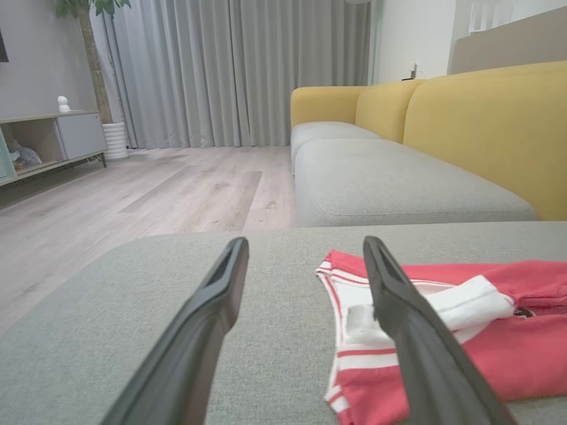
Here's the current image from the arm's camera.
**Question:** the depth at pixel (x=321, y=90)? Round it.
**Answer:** 2.72 metres

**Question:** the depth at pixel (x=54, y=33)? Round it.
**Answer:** 2.56 metres

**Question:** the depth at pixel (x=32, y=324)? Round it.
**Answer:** 0.31 metres

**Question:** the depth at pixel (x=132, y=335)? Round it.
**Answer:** 0.27 metres

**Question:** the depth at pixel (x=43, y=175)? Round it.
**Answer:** 2.56 metres

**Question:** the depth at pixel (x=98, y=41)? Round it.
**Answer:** 3.22 metres

